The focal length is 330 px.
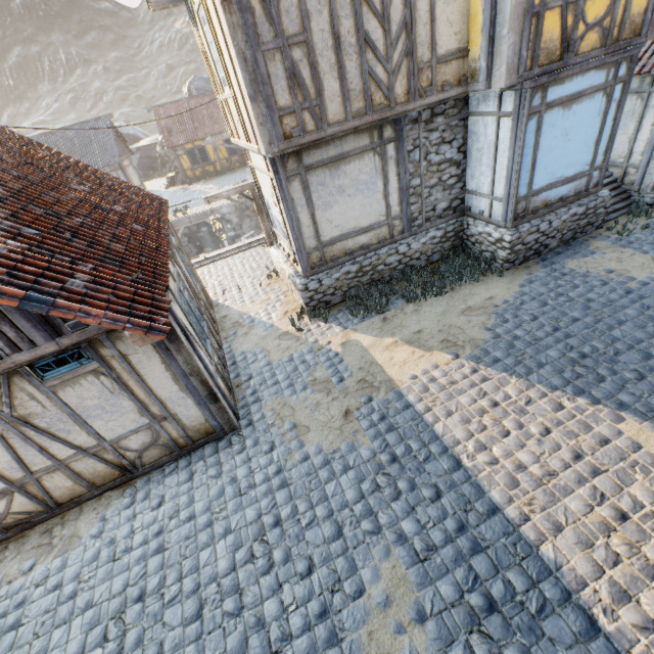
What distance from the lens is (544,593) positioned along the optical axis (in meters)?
3.62

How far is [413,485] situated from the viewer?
15.8 feet

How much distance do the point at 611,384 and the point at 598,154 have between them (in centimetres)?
612

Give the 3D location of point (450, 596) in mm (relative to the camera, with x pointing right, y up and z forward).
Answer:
(1420, -3106, 3771)

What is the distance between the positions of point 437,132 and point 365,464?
24.9 ft

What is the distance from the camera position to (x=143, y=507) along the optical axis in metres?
5.48

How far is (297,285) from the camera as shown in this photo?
8414 millimetres

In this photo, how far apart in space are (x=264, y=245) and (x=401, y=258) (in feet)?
21.2

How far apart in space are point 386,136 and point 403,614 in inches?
332

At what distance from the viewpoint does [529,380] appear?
5.77 metres

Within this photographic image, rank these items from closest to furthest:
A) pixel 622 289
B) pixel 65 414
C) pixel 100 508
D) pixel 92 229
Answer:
pixel 65 414 < pixel 92 229 < pixel 100 508 < pixel 622 289

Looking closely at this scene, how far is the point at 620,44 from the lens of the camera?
6.71 m

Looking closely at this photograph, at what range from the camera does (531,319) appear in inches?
273

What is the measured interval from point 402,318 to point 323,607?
18.5 ft

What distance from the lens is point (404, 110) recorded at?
6.61 m

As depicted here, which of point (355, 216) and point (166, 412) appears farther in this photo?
point (355, 216)

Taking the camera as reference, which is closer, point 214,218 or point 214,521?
point 214,521

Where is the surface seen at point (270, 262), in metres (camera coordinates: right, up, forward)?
(-2.10, 2.40, 12.09)

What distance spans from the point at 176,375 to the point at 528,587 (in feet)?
17.7

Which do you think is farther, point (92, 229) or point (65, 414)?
point (92, 229)

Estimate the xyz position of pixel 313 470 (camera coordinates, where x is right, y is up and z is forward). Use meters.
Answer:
(-0.23, -2.34, 5.34)

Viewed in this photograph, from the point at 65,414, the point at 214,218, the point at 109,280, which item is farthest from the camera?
the point at 214,218

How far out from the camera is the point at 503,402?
18.2 feet
